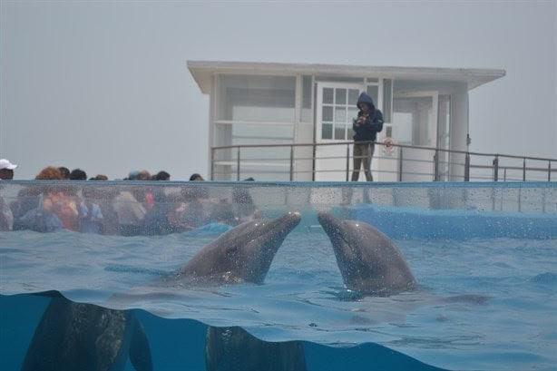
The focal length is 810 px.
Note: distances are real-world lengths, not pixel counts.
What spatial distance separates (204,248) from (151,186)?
19.3 inches

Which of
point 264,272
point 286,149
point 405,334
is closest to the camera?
point 405,334

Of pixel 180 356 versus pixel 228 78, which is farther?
pixel 228 78

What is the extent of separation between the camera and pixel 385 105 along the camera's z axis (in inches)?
695

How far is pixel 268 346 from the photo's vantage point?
356 cm

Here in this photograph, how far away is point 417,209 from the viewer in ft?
15.4

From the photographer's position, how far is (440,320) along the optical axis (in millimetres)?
3848

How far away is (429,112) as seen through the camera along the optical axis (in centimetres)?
1822

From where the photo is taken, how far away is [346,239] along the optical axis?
4.64 metres

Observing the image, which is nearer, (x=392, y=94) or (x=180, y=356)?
(x=180, y=356)

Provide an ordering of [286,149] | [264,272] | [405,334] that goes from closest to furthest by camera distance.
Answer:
[405,334]
[264,272]
[286,149]

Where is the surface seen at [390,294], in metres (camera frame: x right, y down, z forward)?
(0.61, 0.59, 4.38)

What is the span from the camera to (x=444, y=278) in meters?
4.50

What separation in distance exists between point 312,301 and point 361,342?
2.47 ft

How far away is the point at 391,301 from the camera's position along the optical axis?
425 cm

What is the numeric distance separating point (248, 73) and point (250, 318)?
13974mm

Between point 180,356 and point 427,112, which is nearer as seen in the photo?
point 180,356

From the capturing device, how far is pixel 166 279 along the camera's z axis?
15.0ft

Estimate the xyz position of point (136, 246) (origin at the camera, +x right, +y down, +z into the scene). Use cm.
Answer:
(-86, 37, 488)

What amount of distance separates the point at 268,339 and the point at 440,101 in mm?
15905

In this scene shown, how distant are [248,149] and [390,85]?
3420mm

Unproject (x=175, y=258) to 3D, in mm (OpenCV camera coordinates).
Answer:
(-606, 432, 4766)

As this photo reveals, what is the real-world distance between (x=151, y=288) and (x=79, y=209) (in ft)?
2.76
